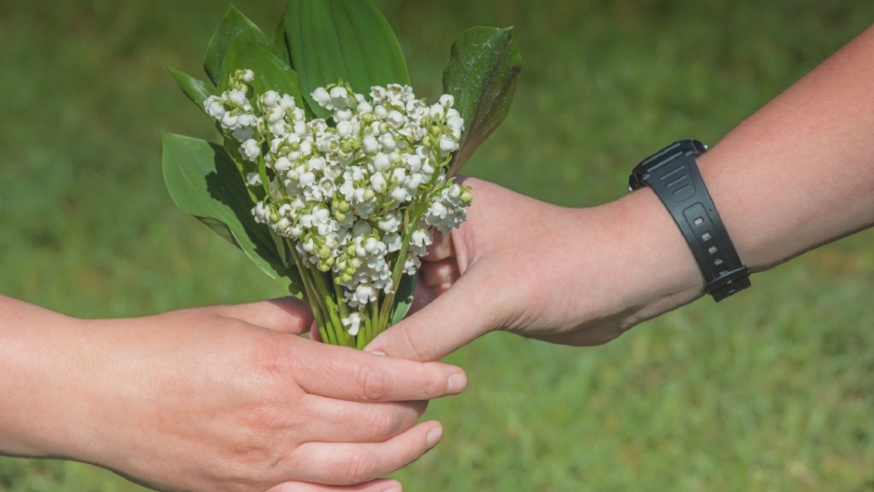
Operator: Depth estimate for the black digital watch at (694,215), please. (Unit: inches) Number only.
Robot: 22.7
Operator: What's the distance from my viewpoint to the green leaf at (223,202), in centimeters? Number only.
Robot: 57.5
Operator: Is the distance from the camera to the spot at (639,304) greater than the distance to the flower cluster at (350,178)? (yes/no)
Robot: Yes.
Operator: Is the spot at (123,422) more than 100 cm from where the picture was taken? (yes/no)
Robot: No.
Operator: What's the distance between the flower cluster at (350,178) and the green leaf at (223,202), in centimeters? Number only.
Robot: 8.2
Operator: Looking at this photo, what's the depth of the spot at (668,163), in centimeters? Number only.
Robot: 59.4
